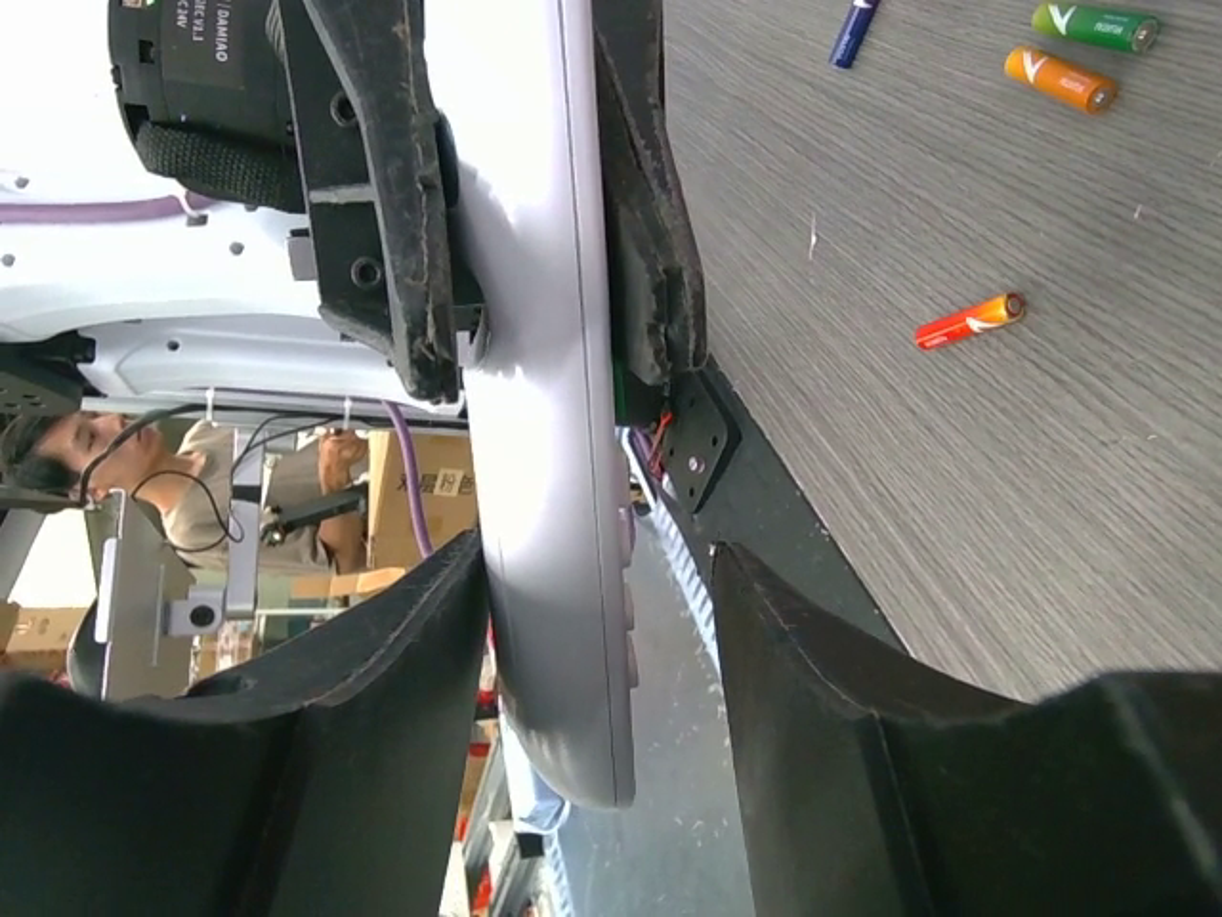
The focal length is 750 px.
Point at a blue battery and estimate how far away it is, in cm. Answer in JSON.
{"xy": [846, 39], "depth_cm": 34.6}
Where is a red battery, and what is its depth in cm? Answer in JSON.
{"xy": [1003, 310], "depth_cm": 25.7}
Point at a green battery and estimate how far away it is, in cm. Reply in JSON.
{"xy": [1104, 33], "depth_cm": 22.9}
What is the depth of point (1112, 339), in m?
0.230
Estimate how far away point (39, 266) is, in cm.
28.8
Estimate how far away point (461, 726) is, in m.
0.119
